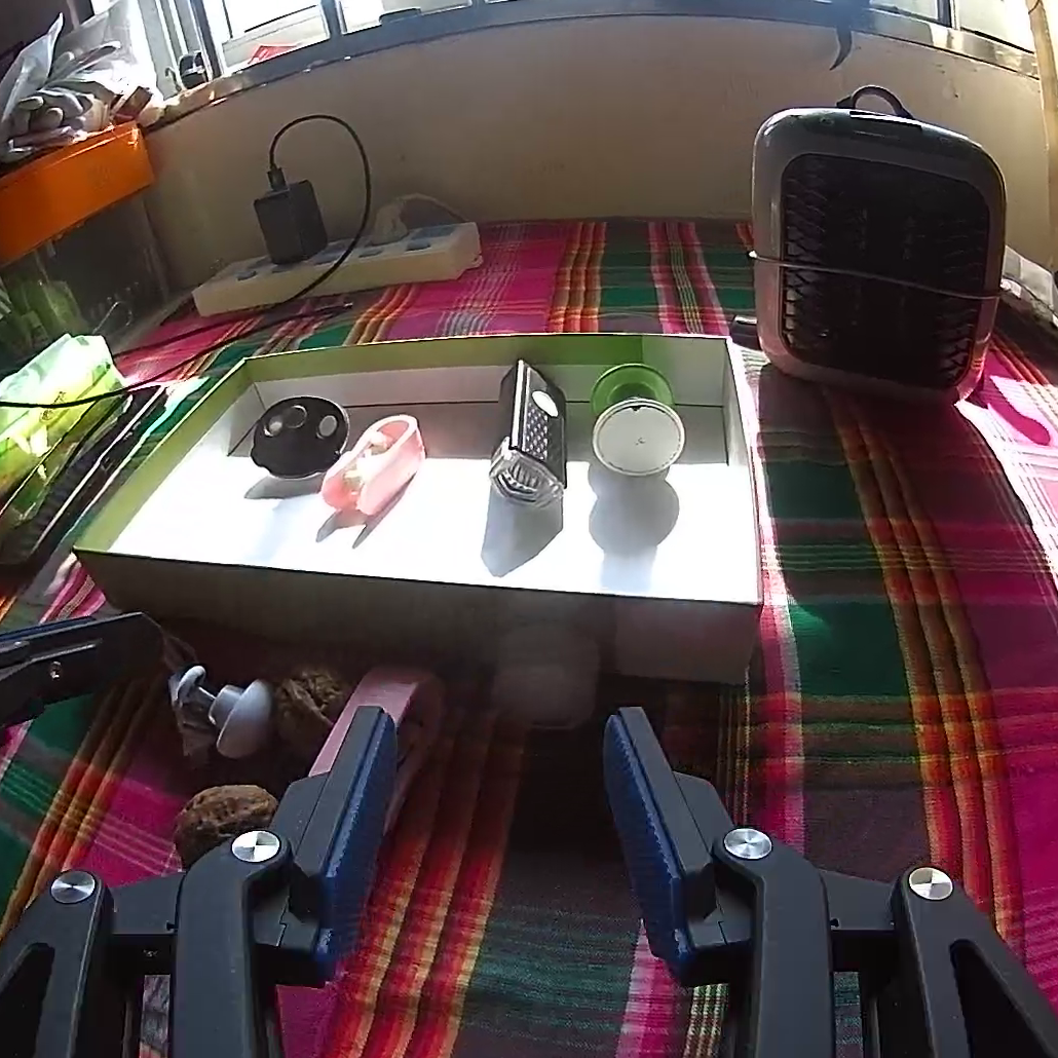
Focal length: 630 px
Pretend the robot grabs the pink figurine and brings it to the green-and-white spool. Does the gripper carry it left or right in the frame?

Right.

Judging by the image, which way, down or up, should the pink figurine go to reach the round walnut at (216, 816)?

Down.

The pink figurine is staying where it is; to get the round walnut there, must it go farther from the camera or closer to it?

Farther.

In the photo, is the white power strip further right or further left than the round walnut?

Right.

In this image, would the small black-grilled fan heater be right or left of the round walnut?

Right.

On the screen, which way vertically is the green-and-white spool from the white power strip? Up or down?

Down.

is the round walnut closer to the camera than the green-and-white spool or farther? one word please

Closer.

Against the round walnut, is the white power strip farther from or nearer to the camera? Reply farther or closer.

Farther.

